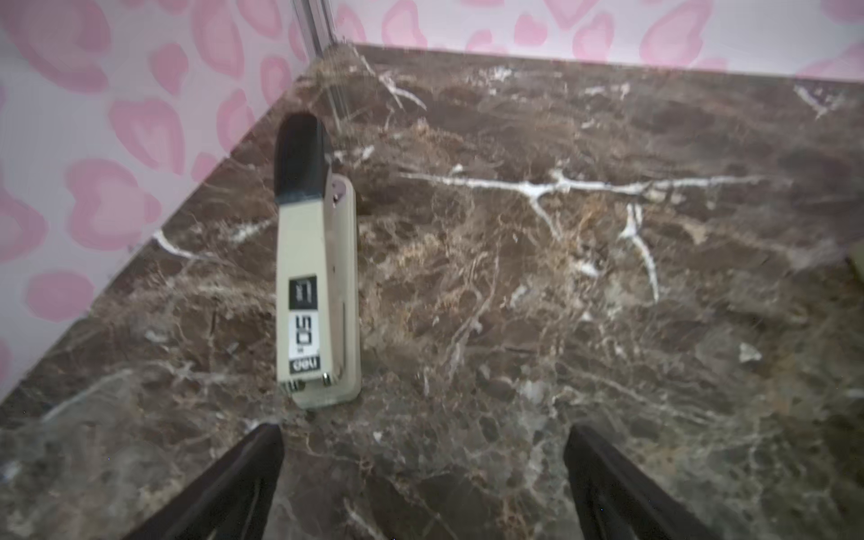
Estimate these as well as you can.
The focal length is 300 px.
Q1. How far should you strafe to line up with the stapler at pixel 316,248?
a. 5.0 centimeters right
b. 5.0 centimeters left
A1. b

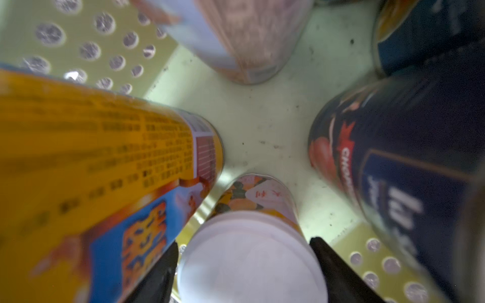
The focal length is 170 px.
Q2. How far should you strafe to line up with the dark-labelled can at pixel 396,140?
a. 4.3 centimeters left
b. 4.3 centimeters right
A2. b

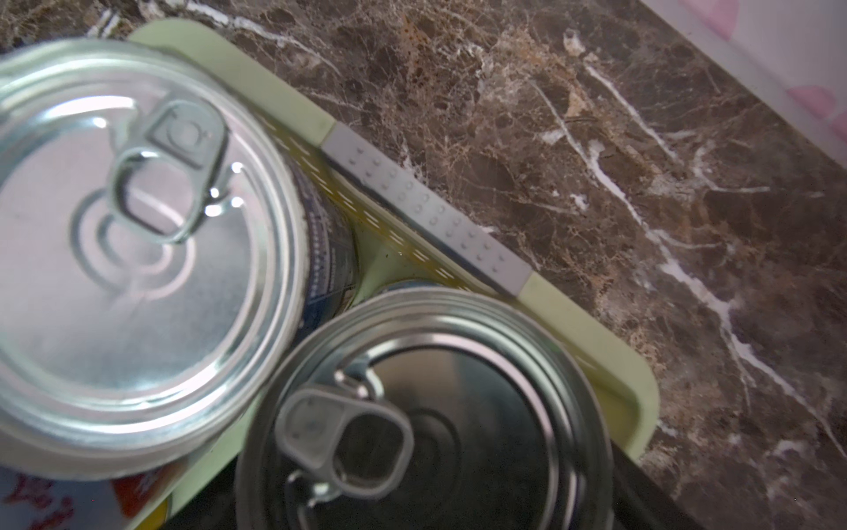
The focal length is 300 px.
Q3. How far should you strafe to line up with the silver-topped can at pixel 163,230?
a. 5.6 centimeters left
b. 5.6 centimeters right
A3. a

